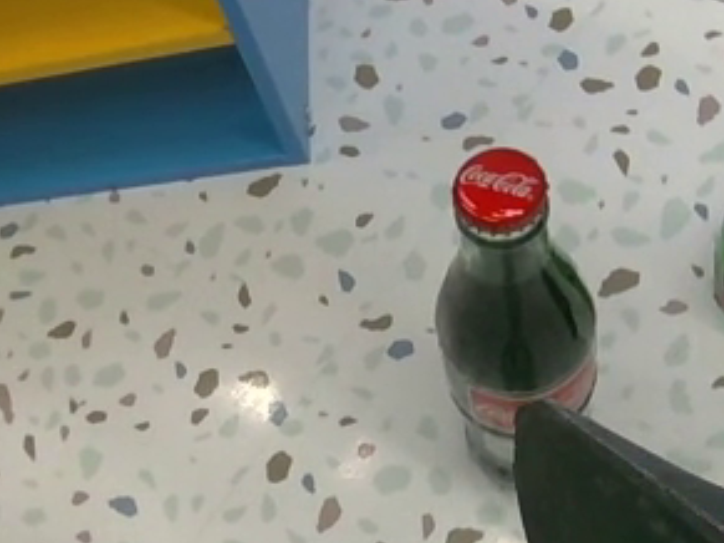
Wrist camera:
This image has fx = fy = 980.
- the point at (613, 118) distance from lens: 0.62 m.
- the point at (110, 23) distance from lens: 0.54 m.
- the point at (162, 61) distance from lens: 0.70 m.
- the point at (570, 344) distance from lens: 0.37 m.
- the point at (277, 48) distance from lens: 0.59 m.
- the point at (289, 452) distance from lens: 0.57 m.
